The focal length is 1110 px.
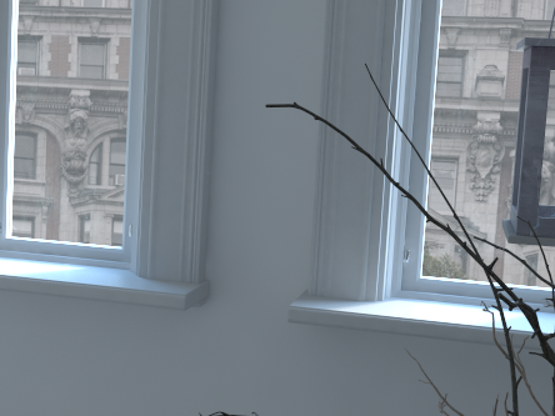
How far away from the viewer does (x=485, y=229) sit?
2937 millimetres

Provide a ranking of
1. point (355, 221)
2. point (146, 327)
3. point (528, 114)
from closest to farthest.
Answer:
point (528, 114)
point (355, 221)
point (146, 327)

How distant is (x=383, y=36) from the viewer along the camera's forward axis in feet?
9.19

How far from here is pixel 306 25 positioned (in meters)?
2.90

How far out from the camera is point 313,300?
9.30 feet

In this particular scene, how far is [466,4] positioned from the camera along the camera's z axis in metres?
2.89

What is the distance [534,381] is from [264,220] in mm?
798

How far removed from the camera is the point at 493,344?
2659 mm

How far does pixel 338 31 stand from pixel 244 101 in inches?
12.6

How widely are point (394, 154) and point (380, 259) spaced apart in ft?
0.89

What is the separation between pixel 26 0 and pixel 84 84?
30 cm

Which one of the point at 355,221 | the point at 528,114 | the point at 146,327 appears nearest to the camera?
the point at 528,114

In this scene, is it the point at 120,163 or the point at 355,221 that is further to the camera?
the point at 120,163

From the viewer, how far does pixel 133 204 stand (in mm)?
3106

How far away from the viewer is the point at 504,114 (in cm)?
290

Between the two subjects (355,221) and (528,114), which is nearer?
(528,114)

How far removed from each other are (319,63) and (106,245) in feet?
2.67

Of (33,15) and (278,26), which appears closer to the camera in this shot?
(278,26)

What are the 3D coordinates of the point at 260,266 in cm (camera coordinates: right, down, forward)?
(-5, 16, 299)

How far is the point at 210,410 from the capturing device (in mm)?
3061

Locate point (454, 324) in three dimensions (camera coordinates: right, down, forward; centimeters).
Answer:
(41, 27, 267)

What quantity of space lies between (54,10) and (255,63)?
63cm

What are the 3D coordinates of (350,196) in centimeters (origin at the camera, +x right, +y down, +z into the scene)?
(18, -3, 285)
